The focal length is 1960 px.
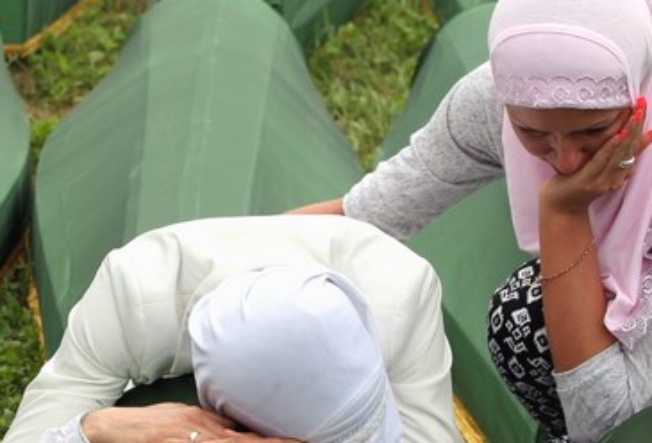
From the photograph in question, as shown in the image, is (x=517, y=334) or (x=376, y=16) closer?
(x=517, y=334)

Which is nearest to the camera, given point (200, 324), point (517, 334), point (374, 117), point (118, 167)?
point (200, 324)

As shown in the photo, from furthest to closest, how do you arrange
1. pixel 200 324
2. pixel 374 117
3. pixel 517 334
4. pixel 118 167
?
pixel 374 117 → pixel 118 167 → pixel 517 334 → pixel 200 324

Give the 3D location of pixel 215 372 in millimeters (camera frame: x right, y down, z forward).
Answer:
(-121, 165, 2137)

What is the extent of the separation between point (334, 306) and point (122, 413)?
0.30 meters

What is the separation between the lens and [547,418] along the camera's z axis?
266cm

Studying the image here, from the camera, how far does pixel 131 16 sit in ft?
13.7

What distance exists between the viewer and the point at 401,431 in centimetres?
229

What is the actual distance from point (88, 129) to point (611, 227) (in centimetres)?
128

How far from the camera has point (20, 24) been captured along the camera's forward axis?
3936mm

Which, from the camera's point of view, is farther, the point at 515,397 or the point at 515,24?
the point at 515,397

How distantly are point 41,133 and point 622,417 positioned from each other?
5.37 feet

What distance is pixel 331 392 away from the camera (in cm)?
213

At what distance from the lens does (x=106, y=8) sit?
420 cm

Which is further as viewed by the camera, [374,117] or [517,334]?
[374,117]

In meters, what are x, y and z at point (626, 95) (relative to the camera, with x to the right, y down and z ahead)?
(0.33, -0.14, 2.14)

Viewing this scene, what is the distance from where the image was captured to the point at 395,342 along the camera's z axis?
234 cm

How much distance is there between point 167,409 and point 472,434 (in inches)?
33.5

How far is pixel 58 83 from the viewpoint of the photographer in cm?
390

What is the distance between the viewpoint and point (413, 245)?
3136mm

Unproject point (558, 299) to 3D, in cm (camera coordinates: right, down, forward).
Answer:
(27, 9, 231)

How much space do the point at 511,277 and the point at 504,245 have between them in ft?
1.34

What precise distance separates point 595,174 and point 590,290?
167 millimetres
